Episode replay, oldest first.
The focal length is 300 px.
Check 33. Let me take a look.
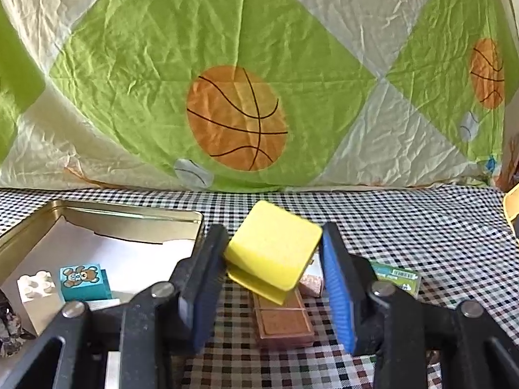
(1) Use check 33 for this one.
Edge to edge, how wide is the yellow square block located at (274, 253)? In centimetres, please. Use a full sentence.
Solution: A gripper closing on the yellow square block located at (274, 253) needs an opening of about 2.9 cm.
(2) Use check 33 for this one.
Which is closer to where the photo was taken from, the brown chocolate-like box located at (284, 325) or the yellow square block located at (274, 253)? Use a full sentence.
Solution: Comparing the brown chocolate-like box located at (284, 325) and the yellow square block located at (274, 253), the smaller distance from the camera belongs to the yellow square block.
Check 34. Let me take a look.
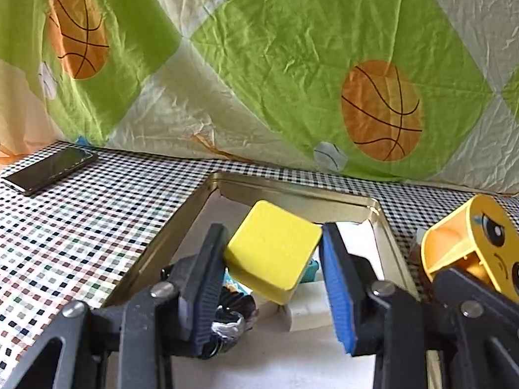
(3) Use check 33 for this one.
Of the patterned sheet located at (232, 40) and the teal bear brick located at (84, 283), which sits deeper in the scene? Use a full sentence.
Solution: When the patterned sheet located at (232, 40) and the teal bear brick located at (84, 283) are compared by camera distance, the farther is the patterned sheet.
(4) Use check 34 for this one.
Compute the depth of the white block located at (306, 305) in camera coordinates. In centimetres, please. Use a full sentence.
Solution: The estimated depth of the white block located at (306, 305) from the camera is 19.7 cm.
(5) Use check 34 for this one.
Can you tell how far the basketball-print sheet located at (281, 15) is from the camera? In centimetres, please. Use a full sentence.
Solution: The depth of the basketball-print sheet located at (281, 15) is 39.9 cm.
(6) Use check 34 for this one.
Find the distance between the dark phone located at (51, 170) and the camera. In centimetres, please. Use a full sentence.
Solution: The photo places the dark phone located at (51, 170) at a depth of 35.2 cm.
